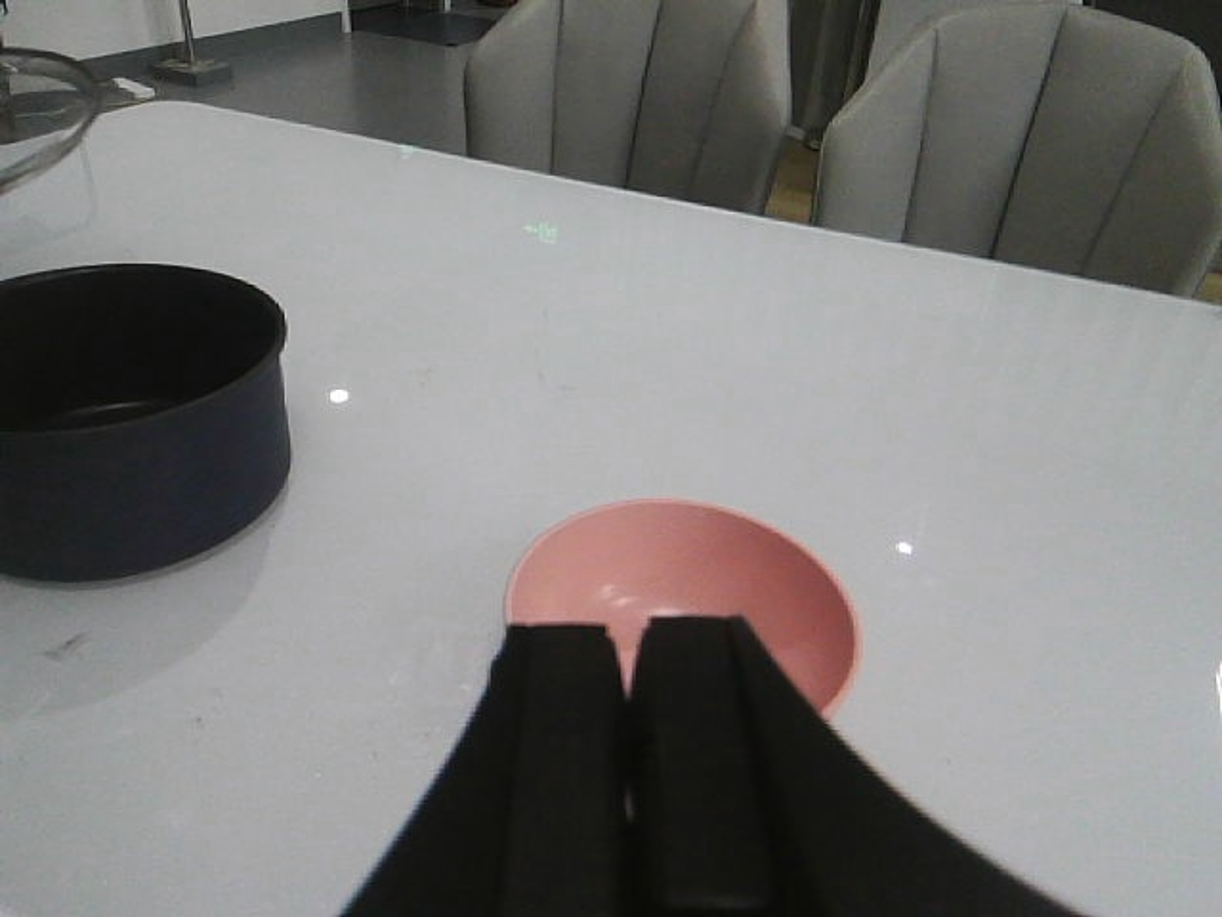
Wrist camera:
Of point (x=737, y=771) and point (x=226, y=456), point (x=737, y=771) is higher.
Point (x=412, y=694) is 0 mm above the table.
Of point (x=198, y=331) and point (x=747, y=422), point (x=747, y=422) is lower.
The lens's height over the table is 300 mm.
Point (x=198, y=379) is 20 mm above the table.
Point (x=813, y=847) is 240 mm above the table.
